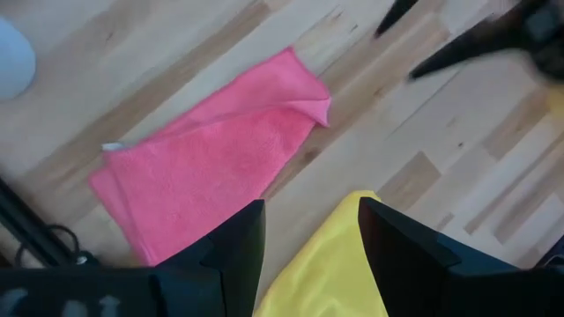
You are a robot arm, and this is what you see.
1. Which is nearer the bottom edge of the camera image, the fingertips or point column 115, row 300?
point column 115, row 300
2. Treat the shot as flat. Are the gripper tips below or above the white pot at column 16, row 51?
below
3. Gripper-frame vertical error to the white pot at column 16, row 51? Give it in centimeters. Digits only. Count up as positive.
6.3
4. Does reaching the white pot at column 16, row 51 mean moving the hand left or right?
left
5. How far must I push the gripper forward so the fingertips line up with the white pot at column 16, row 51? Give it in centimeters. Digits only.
22.6
